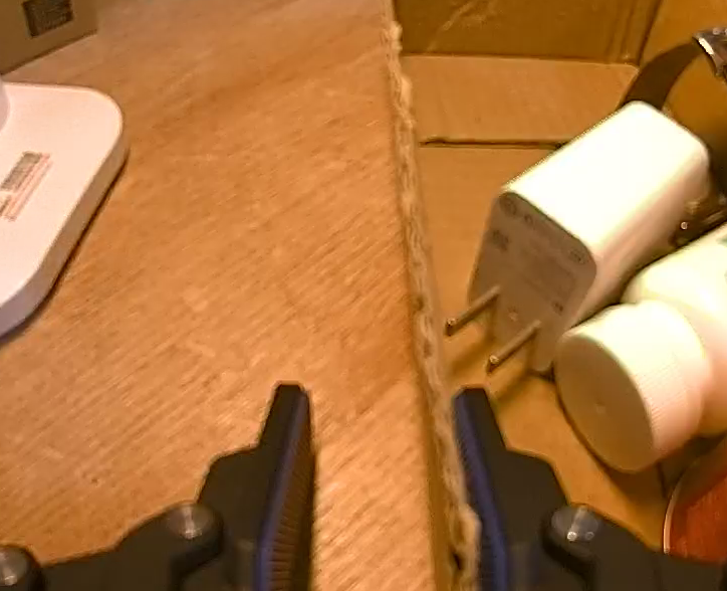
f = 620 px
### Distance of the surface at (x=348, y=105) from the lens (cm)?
Close to 21.2 centimeters.

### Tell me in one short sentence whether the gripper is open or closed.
The gripper is open.

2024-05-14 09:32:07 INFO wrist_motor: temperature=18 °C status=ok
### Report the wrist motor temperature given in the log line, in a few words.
18 °C

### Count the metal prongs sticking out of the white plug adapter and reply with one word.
Two

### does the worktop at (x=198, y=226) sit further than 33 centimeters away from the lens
No.

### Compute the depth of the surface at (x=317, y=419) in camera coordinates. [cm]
Its depth is about 14.1 centimeters.

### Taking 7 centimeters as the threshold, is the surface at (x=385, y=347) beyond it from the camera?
Yes.

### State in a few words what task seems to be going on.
Moving items into or out of a box

